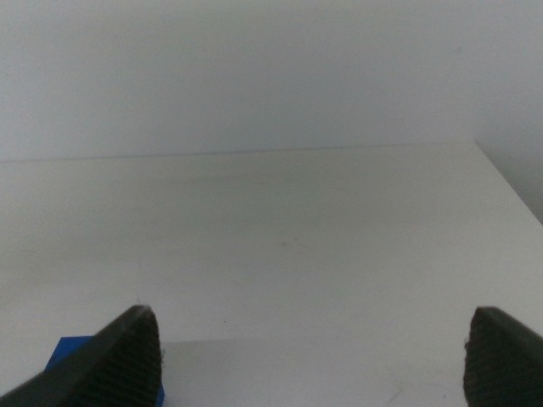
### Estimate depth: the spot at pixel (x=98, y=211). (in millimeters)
Depth: 544mm.

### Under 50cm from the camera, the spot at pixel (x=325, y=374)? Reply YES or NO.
YES

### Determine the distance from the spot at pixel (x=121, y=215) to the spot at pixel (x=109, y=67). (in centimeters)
They're about 19.9cm apart.

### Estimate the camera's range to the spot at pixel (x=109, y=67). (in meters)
It's 0.621m away.

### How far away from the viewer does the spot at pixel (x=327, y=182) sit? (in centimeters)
Estimated at 58.1cm.

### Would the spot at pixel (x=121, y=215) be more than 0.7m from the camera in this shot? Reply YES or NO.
NO

